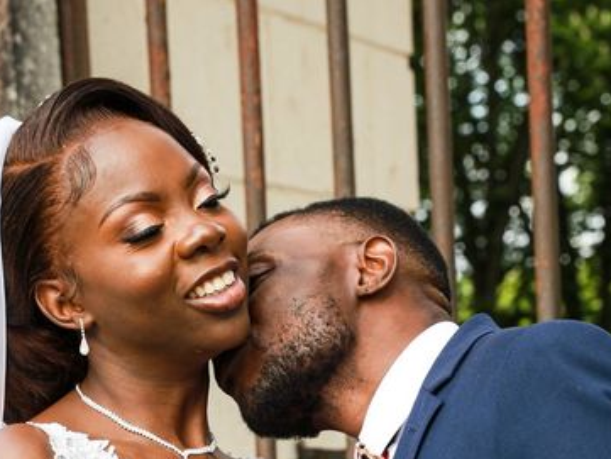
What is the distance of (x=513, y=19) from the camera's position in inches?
620

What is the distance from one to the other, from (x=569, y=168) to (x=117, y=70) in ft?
42.6

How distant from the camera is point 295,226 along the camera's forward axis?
2554 mm

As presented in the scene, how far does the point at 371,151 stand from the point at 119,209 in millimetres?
2618

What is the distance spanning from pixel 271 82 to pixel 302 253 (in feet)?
5.89

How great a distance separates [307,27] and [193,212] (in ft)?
7.25

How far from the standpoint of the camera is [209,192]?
2.38 metres

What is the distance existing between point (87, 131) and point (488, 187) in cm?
1341

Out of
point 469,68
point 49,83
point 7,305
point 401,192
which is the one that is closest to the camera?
point 7,305

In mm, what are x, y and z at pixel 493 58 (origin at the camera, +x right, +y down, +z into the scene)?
(1960, -1783, 15792)

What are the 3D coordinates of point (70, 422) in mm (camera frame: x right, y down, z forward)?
(-375, 307, 2380)

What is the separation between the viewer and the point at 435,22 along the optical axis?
289 centimetres

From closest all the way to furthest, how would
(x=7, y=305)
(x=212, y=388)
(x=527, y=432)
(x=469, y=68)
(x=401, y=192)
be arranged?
(x=527, y=432) < (x=7, y=305) < (x=212, y=388) < (x=401, y=192) < (x=469, y=68)

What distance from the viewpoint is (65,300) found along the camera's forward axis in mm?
2356

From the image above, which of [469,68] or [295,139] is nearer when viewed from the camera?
[295,139]

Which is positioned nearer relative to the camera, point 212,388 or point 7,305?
point 7,305

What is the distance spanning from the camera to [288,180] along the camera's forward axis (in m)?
4.32

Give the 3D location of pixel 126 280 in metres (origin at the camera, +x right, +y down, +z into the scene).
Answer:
(-0.27, 0.08, 2.25)

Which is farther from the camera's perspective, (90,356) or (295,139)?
(295,139)

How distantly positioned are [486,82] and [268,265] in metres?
13.5

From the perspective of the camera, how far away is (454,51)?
1587 cm

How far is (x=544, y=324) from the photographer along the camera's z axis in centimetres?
215

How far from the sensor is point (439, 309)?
8.30 ft
